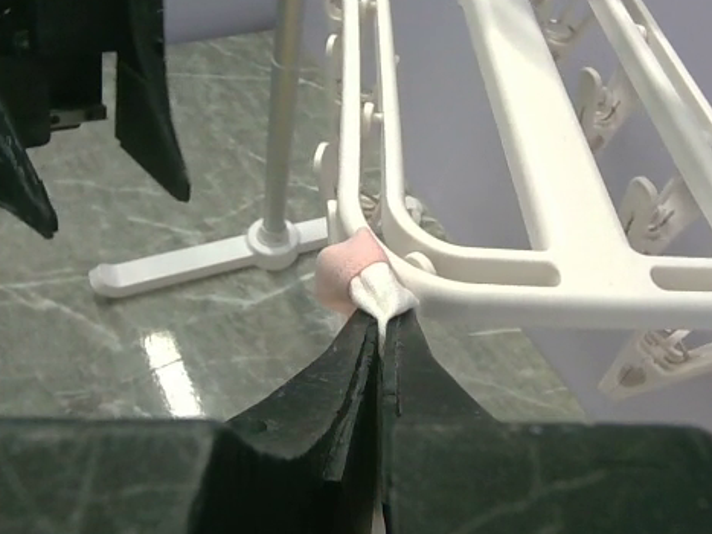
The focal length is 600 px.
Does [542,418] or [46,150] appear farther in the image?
[46,150]

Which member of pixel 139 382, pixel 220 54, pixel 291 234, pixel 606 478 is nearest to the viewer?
pixel 606 478

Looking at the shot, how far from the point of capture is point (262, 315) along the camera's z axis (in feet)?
2.11

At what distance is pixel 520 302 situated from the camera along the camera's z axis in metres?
0.16

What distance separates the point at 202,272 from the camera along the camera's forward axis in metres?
0.65

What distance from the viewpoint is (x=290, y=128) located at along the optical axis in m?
0.56

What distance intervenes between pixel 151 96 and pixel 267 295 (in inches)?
14.19

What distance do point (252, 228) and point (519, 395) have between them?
1.123 ft

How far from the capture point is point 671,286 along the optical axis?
0.17 m

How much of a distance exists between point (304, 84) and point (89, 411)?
1.776 ft

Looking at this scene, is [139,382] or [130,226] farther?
[130,226]

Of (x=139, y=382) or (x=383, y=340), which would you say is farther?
(x=139, y=382)

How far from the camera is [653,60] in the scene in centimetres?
21.6

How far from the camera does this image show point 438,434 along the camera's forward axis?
0.03 meters

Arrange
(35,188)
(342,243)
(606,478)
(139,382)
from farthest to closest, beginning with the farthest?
(139,382)
(35,188)
(342,243)
(606,478)

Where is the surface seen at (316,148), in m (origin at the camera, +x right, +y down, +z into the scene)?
(-0.053, -0.160, 0.810)

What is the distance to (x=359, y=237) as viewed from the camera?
14.6 centimetres

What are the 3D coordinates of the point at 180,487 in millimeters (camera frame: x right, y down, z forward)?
(-9, 12, 33)

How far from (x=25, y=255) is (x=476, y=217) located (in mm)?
489

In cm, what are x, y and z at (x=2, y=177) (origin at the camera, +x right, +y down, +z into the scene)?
(-15.8, -4.0, 28.0)

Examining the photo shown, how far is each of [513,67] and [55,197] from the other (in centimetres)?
62.4

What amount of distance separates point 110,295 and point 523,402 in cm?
43.7

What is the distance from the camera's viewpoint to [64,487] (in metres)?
0.03
